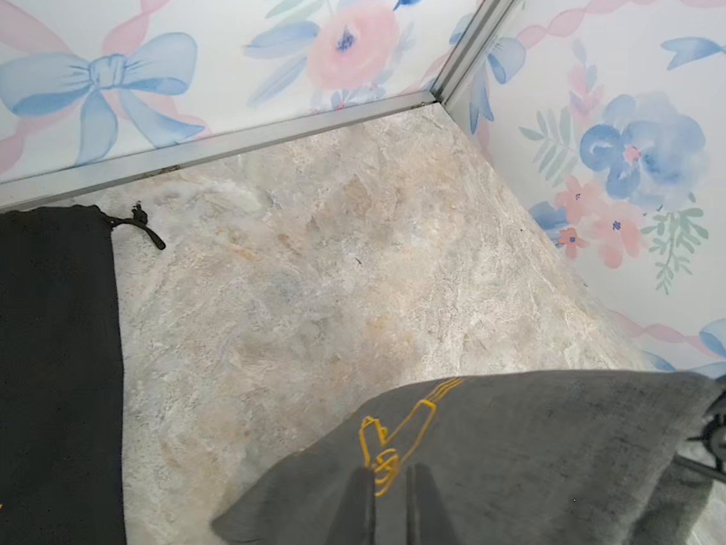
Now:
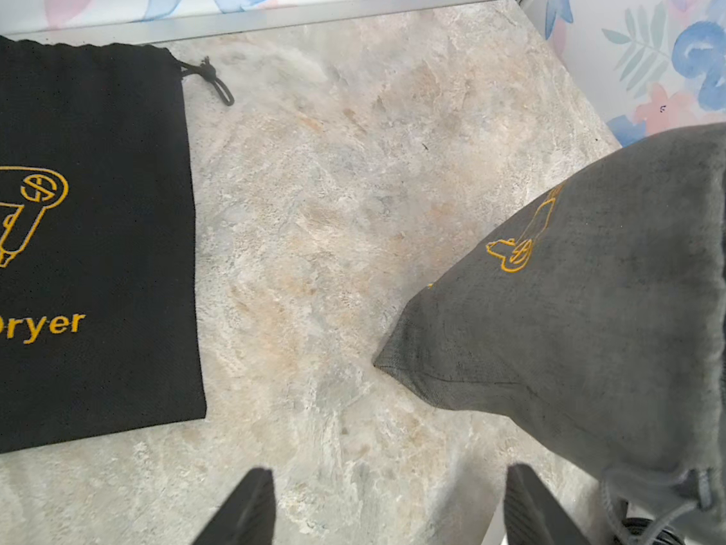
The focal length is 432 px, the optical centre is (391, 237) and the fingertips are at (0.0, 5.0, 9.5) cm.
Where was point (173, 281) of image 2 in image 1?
[96, 452]
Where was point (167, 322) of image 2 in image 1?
[89, 499]
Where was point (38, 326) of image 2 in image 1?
out of view
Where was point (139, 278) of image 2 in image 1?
[61, 453]
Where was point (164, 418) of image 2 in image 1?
out of view
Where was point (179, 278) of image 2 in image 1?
[102, 448]
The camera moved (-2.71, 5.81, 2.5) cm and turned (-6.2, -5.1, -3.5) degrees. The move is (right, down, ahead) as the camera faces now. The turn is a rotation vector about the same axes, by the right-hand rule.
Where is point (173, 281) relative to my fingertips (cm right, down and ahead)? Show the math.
In image 1: (96, 452)
Lens distortion: small, but non-square pixels can throw off triangulation
Depth: about 27.2 cm
Right of the camera: about -13.8 cm
Down from the camera: about 2.6 cm
From the fingertips = (right, down, depth) - fingertips = (-13.8, 2.6, 27.2) - (0.0, 5.0, 9.5) = (-13.8, -2.4, 17.7) cm
Between the fingers? no
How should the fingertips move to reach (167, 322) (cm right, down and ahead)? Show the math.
In image 1: (89, 499)
Lens distortion: small, but non-square pixels can throw off triangulation
Depth: about 26.1 cm
Right of the camera: about -13.6 cm
Down from the camera: about 4.8 cm
From the fingertips = (right, down, depth) - fingertips = (-13.6, 4.8, 26.1) - (0.0, 5.0, 9.5) = (-13.6, -0.2, 16.6) cm
Between the fingers? no
